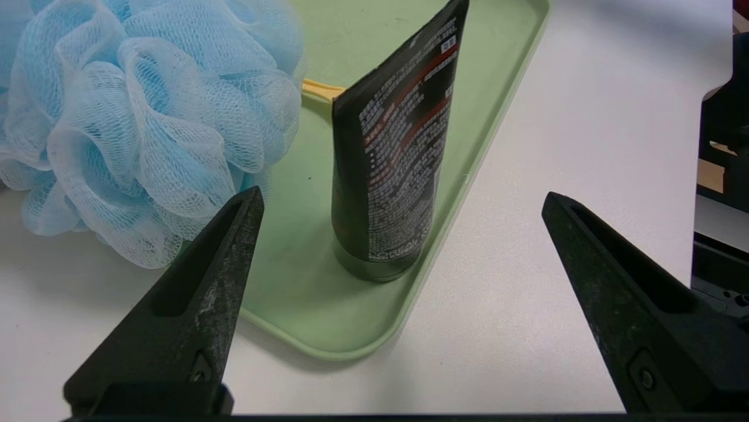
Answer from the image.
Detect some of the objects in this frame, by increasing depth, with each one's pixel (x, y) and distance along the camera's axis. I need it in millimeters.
1. black squeeze tube: [390, 128], 112 mm
2. blue mesh bath sponge: [131, 123], 129 mm
3. green plastic tray: [297, 291], 195 mm
4. yellow plastic handle: [327, 92], 257 mm

